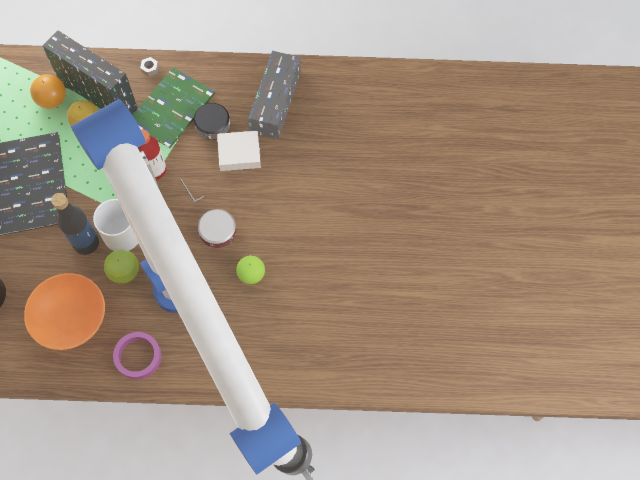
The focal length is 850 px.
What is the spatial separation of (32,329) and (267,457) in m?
0.81

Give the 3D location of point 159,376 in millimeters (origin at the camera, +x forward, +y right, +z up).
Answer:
(1829, -344, -292)

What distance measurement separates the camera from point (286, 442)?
1243mm

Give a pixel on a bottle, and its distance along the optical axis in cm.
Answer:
(75, 225), 179.9 cm

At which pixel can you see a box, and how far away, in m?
(275, 94), 2.022 m

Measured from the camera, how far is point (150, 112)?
206.4 centimetres

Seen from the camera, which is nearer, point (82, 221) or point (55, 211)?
point (82, 221)

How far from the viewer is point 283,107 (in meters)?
2.01

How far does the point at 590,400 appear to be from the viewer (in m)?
1.82

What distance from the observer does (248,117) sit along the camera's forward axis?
78.66 inches

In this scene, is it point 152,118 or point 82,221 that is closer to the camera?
point 82,221

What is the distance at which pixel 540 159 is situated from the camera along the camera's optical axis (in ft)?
6.70

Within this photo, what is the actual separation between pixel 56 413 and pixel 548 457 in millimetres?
1387

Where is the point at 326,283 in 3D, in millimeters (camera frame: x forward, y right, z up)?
(1915, 15, -98)

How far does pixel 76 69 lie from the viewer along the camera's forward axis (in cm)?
195.1

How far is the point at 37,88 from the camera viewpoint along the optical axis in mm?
2012

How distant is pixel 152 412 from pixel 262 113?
95.0cm

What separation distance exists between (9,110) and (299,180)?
728 mm
